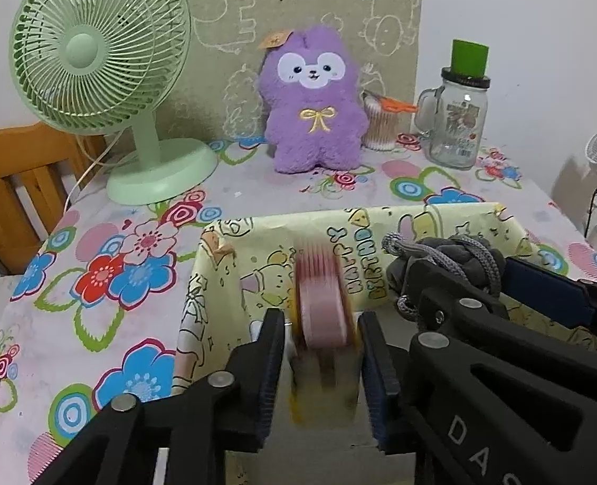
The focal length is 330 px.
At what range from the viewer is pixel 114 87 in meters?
0.258

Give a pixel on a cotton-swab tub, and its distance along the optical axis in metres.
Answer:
(380, 125), 0.444 metres

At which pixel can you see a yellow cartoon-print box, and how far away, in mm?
(452, 215), 188 mm

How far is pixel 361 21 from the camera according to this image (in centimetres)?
41.1

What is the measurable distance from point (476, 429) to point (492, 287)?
10.5 cm

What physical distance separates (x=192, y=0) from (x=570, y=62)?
73.3cm

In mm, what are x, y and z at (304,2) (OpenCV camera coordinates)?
(3, -358, 389)

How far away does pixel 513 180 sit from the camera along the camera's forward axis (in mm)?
402

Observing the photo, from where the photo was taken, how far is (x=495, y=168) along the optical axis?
0.430 metres

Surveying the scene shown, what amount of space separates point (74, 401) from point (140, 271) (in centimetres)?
14.4

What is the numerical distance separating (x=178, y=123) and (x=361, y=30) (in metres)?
0.337

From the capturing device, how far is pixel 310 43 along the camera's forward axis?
0.397m

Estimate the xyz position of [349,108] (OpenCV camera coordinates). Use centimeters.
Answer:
(6.5, -17.4, 39.5)

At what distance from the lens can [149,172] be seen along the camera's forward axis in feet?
1.317

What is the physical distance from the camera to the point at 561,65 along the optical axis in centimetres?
42.7

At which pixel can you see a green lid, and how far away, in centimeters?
(470,58), 32.9 centimeters

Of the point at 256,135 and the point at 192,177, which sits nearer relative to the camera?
the point at 192,177

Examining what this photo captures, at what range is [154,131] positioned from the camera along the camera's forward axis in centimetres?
39.7

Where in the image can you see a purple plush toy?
(314, 104)

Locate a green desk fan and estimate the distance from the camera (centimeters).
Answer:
(101, 40), 21.7 centimeters

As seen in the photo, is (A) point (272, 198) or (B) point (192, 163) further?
(B) point (192, 163)

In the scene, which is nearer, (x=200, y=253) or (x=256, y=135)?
(x=200, y=253)

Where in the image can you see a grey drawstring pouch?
[446,251]
